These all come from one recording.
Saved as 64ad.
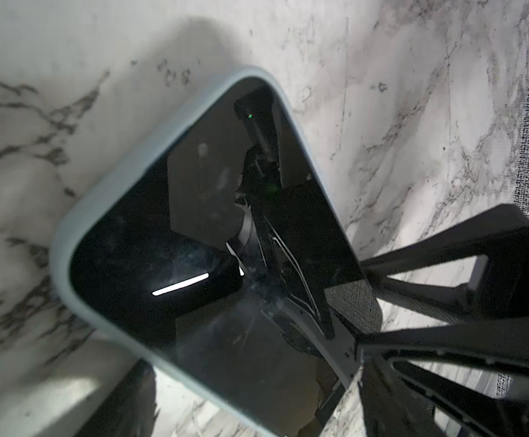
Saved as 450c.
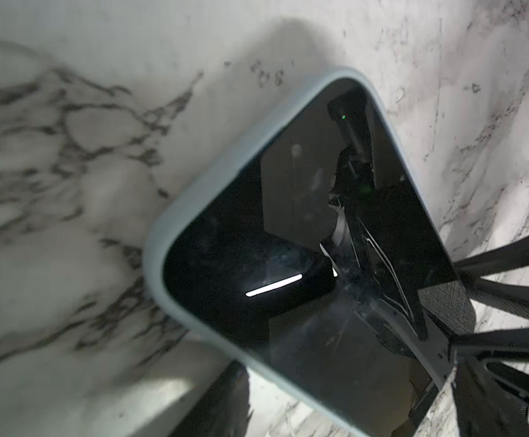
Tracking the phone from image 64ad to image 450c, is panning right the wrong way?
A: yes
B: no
B
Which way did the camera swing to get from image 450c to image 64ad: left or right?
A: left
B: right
B
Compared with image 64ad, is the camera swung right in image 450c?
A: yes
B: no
B
